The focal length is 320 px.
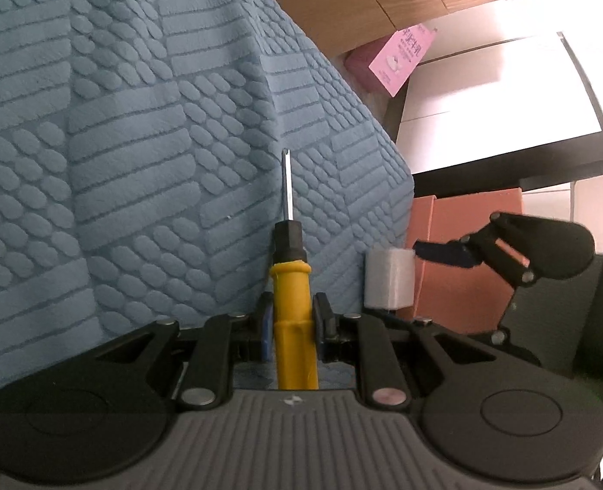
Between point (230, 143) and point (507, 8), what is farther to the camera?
point (507, 8)

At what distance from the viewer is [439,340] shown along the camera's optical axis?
8.9 cm

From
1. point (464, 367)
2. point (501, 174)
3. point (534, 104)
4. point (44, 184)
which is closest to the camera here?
point (464, 367)

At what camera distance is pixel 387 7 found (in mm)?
589

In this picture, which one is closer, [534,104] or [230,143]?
[230,143]

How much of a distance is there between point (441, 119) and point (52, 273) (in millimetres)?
1039

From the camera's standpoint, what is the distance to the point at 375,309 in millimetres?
234

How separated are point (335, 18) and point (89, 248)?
81.5cm

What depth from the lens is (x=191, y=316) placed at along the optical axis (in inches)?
5.69

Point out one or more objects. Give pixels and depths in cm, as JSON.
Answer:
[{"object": "screwdriver", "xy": [291, 294], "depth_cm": 13.3}, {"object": "blue quilted cover", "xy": [122, 148], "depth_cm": 12.2}]

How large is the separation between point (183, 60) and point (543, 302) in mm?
221

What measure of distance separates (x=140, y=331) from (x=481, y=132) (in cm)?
93.8

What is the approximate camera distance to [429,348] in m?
0.080

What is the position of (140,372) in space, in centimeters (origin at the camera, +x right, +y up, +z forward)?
(-3.7, -3.0, 6.5)

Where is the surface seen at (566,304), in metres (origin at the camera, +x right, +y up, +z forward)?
(0.128, -0.031, 0.116)

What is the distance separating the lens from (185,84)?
143mm

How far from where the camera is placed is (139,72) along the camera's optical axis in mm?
125

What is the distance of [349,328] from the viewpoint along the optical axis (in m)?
0.108
